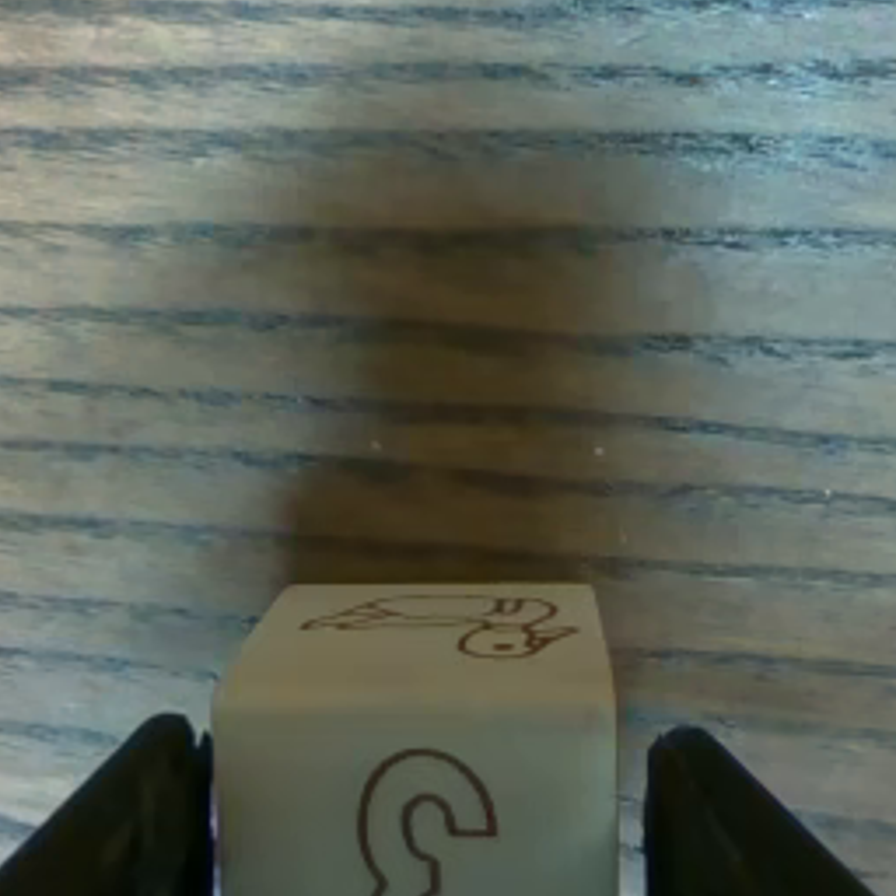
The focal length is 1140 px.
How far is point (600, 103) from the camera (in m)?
0.108
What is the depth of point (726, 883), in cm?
7.1
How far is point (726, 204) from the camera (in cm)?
10.9
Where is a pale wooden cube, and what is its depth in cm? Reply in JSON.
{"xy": [414, 810], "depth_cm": 8.0}
